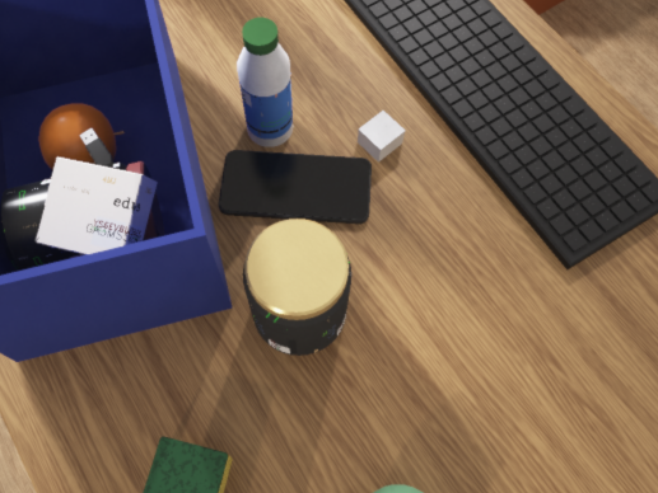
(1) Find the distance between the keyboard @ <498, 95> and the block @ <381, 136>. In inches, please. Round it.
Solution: 5
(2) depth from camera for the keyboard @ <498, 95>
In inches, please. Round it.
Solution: 27
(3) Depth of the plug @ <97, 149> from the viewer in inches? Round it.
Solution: 22
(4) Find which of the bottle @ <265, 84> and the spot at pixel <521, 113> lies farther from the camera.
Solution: spot at pixel <521, 113>
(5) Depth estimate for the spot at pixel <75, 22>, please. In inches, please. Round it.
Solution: 25
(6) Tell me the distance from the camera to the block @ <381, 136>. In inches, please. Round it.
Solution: 26
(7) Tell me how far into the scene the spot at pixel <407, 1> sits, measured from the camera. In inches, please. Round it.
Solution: 29
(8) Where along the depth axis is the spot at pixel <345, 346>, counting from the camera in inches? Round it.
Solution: 24
